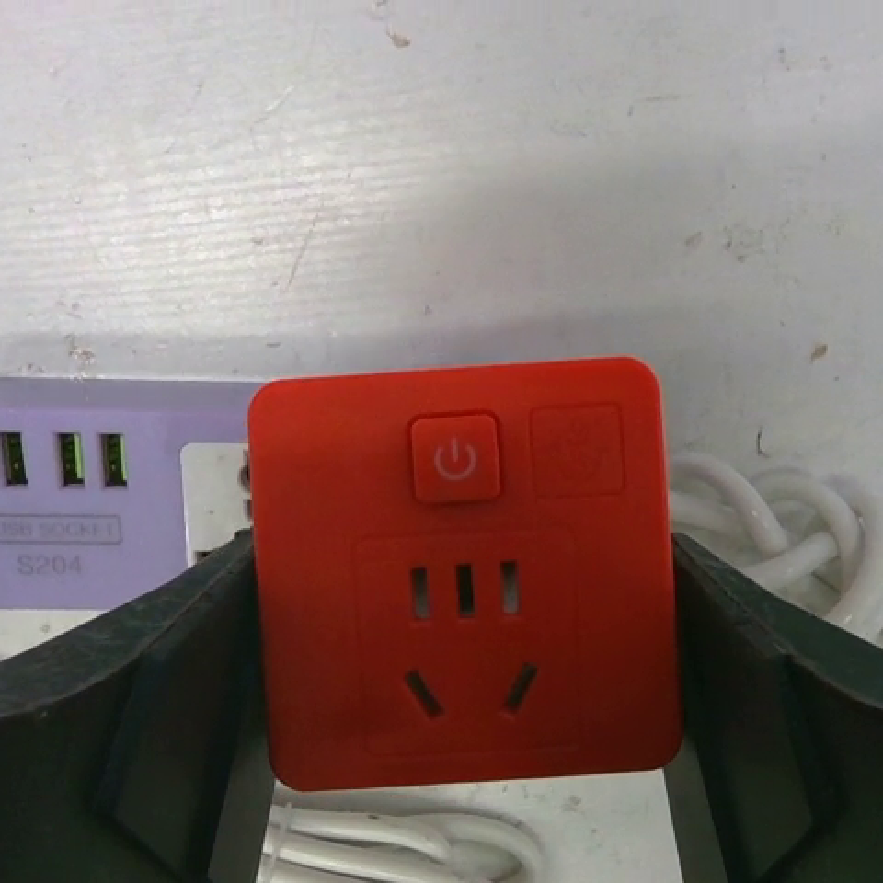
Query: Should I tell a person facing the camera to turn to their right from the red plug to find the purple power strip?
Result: yes
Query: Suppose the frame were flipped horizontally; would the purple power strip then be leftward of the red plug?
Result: no
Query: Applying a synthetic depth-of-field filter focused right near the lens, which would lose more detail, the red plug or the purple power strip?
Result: the purple power strip
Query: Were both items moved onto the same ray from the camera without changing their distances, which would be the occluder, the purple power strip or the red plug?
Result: the red plug
